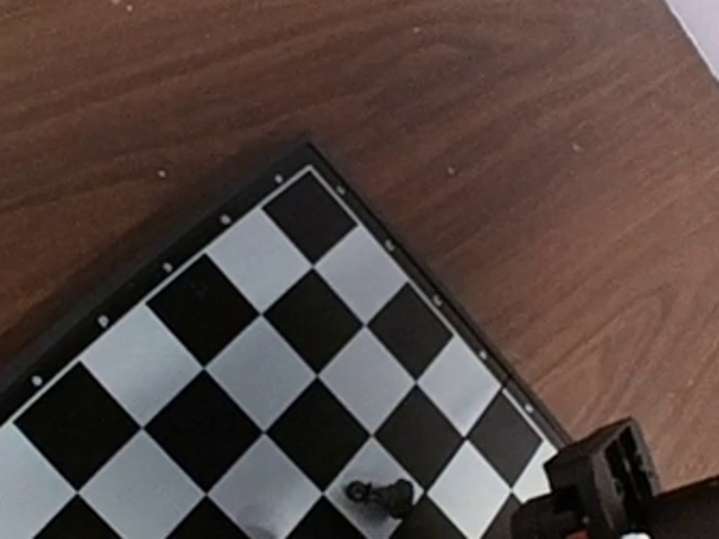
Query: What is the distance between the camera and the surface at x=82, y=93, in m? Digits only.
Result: 0.283
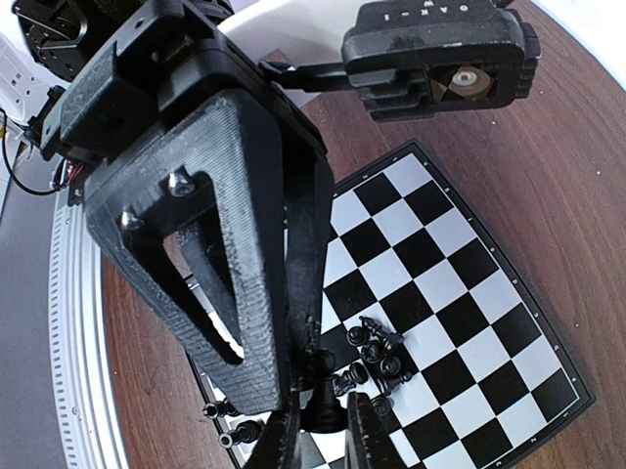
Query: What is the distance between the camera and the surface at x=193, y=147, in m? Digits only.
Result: 0.072
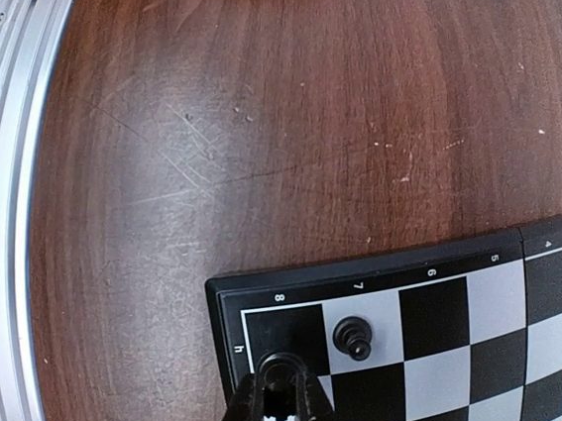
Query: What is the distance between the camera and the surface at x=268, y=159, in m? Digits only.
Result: 0.152
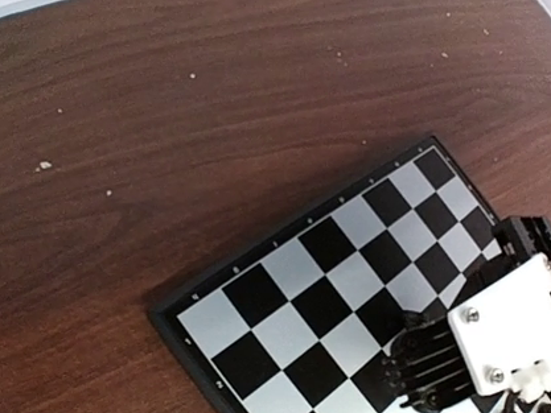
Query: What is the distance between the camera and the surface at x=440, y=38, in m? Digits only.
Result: 0.468
